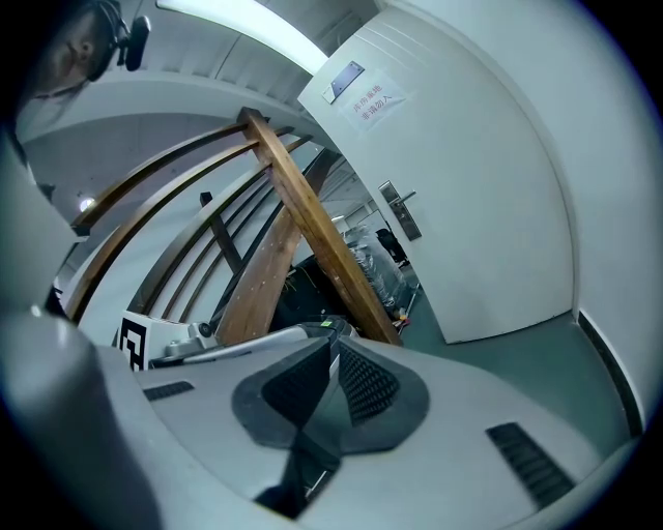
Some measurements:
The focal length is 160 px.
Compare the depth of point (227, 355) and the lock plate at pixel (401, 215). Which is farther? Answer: the lock plate at pixel (401, 215)
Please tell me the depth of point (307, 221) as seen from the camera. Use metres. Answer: Maybe 0.921 metres.
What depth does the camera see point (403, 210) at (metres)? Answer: The camera is 0.755 metres from point (403, 210).
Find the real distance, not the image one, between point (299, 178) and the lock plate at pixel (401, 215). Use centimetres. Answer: The distance is about 67.4 centimetres.
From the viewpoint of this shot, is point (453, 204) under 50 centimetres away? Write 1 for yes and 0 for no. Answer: 0
